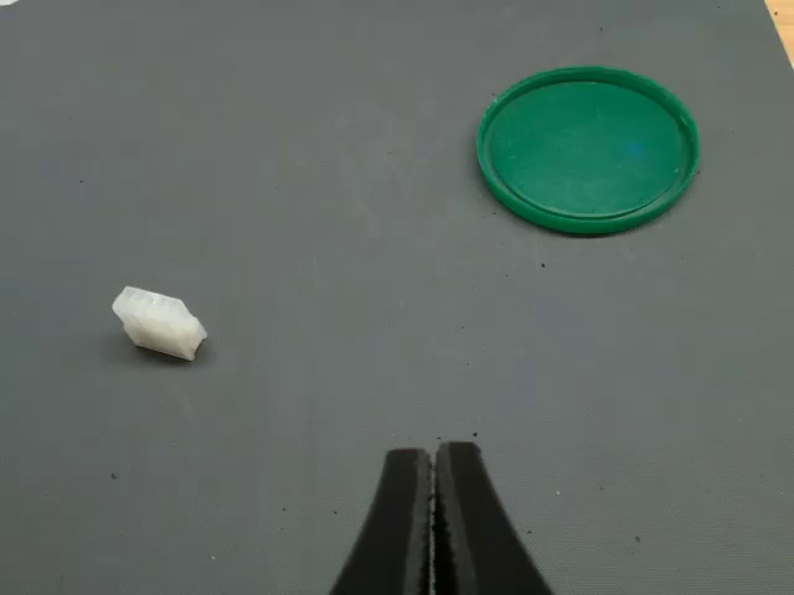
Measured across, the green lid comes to 87 mm.
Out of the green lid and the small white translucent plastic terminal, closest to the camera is the small white translucent plastic terminal.
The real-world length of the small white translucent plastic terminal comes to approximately 33 mm.
